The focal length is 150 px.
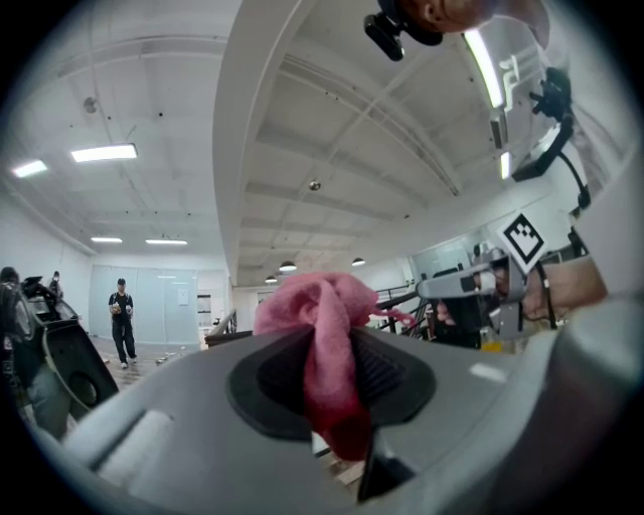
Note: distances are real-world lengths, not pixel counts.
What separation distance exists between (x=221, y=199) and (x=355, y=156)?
252.2cm

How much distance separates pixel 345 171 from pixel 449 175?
2.889 meters

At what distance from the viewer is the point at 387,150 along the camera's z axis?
255.3cm

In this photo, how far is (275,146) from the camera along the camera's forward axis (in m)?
2.044

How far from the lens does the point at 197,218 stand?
3.602 metres

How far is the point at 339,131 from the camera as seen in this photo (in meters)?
2.127

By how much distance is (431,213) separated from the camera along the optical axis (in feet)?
15.356

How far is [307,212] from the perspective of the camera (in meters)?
4.633

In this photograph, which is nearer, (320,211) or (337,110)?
(337,110)

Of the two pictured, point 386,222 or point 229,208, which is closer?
point 229,208

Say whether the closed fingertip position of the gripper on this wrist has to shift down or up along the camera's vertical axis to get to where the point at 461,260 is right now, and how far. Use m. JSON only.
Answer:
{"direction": "down", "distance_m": 0.429}

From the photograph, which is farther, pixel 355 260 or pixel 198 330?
pixel 355 260

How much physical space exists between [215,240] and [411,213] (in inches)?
283.39

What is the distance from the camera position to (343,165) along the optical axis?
8.950 feet

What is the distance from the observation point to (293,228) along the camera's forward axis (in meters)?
5.095

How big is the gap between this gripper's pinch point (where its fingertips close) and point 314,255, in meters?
7.838

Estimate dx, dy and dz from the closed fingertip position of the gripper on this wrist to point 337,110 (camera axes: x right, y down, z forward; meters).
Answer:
(0.199, -2.094, 1.648)

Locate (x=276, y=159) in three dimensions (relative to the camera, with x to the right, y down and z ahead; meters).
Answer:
(-0.909, -1.717, 2.596)

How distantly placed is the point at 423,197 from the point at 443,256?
3.123 metres

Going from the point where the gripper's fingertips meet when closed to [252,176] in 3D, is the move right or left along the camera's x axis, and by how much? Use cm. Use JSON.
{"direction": "left", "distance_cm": 154.3}

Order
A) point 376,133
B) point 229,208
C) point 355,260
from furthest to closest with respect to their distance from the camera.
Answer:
point 355,260
point 376,133
point 229,208

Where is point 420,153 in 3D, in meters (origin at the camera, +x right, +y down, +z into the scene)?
(1.953, -1.929, 2.455)

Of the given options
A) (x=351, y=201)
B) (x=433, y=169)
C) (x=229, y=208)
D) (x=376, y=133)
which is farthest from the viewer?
(x=351, y=201)

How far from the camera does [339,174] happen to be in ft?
10.736

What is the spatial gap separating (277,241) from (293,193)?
2.856m

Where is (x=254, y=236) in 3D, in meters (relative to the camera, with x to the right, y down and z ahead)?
(-2.548, -0.429, 5.255)

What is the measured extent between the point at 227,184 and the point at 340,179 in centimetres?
286.8
